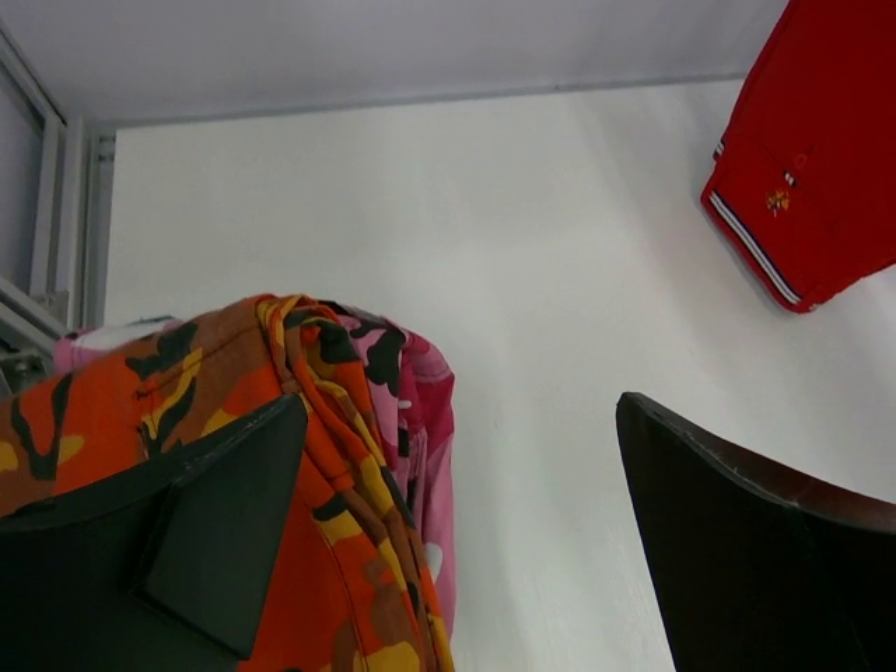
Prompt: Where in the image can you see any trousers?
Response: (333, 483)

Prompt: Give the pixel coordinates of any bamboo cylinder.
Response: Bamboo cylinder not found

